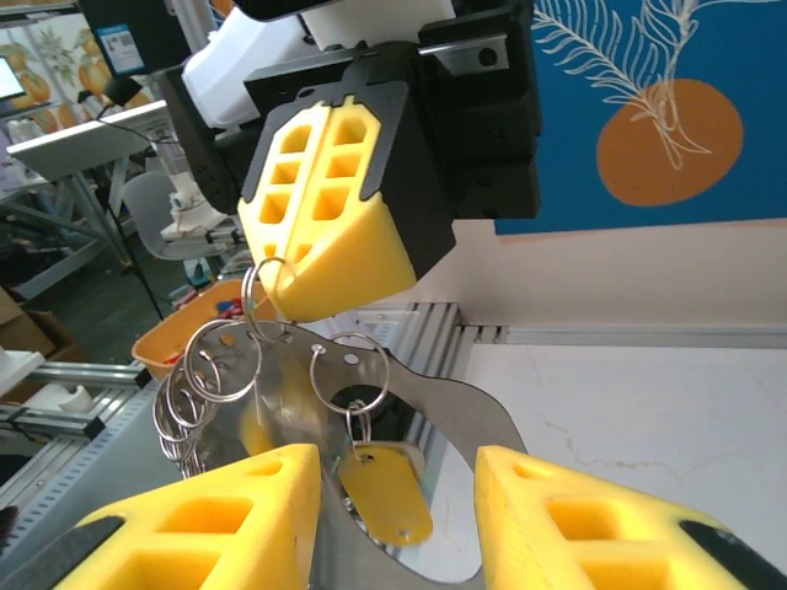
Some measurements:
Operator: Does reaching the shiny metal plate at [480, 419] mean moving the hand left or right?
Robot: right
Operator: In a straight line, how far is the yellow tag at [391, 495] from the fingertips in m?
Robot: 0.06 m
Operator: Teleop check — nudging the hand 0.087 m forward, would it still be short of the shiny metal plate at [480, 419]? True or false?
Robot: false
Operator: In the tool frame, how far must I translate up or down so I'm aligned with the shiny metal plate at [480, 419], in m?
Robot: down by 0.02 m
